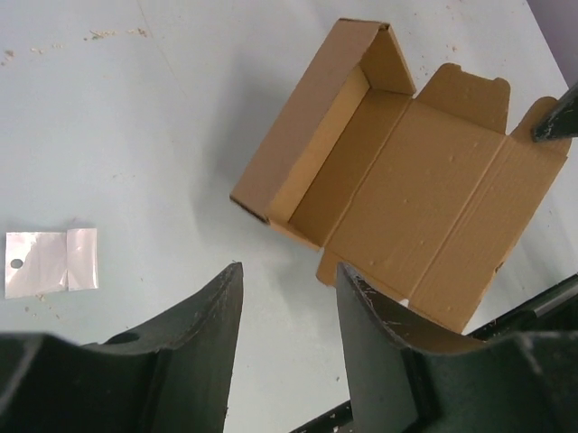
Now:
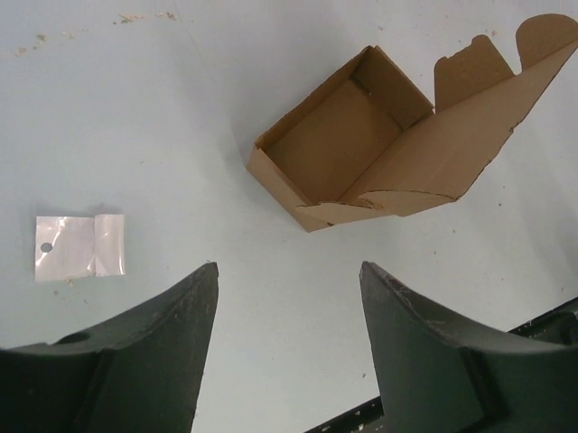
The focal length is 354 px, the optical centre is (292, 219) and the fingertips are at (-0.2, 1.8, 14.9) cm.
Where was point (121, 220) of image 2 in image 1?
[94, 234]
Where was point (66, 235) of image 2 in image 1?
[37, 251]
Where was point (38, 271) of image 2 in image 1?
[8, 288]
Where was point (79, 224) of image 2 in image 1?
[50, 239]
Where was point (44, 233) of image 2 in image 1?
[14, 249]
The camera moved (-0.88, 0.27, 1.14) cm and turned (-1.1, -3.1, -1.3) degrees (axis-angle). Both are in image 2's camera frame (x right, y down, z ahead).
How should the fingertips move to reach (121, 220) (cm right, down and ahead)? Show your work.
Same point in image 1: (94, 234)
Lens distortion: small
Without the rotation = (94, 234) rotated by (1.1, 3.1, 1.3) degrees = (118, 223)
Parallax in x = 118 - 121 = -3 px, too small to triangulate
Depth by eye ≈ 30.0 cm
Right of the camera = (x - centre x) × depth / focal length = (121 - 292) × 30.0 / 354 = -14.5 cm
Down from the camera = (y - centre y) × depth / focal length = (220 - 219) × 30.0 / 354 = 0.1 cm
From the fingertips = (right, down, depth) - fingertips = (-14.5, 0.1, 30.0) - (-0.2, 1.8, 14.9) = (-14.3, -1.7, 15.1) cm
If I closed now, would that point be between the fingertips? no
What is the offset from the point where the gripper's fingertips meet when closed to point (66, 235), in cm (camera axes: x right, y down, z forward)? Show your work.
Same point in image 1: (37, 251)
Lens distortion: small
Without the rotation = (37, 251) rotated by (1.1, 3.1, 1.3) degrees = (65, 238)
Parallax in y = 238 - 235 = 3 px, too small to triangulate
Depth by eye ≈ 28.3 cm
Right of the camera ≈ -18.3 cm
Down from the camera ≈ 1.3 cm
From the fingertips = (right, down, depth) - fingertips = (-18.3, 1.3, 28.3) - (-0.2, 1.8, 14.9) = (-18.1, -0.5, 13.4) cm
If I closed now, would that point be between the fingertips? no
